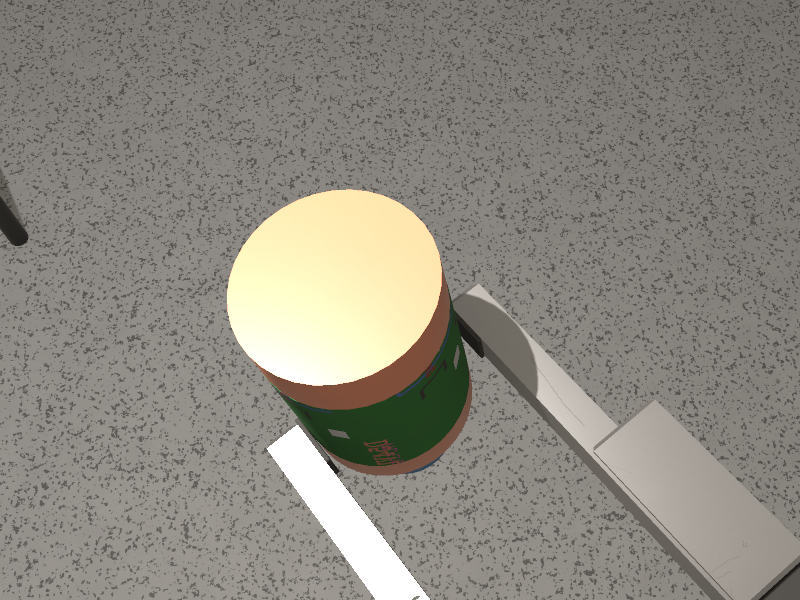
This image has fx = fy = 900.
(1) Would the spot at <585, 432> be more than 41 cm from the camera in this shot?
a) No b) Yes
Solution: a
(2) In terms of distance to the camera, which is greater: the spot at <181, 414> or the bottle at <355, 329>?
a) the bottle at <355, 329> b) the spot at <181, 414>
Solution: b
(3) Find the distance between the spot at <107, 511> and the camera.
a) 185.3 cm b) 75.9 cm c) 118.6 cm
Solution: c
(4) Checking: how far is the spot at <531, 18> from my camera right now?
a) 229.6 cm b) 156.1 cm c) 72.1 cm d) 106.1 cm
Solution: b
(5) Estimate depth: the spot at <669, 487>.
a) 45.2 cm b) 99.2 cm c) 20.6 cm
Solution: c
